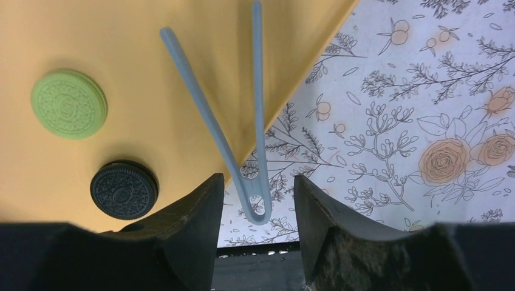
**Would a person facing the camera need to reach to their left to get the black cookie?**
no

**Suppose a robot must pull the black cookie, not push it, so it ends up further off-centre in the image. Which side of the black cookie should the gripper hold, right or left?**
left

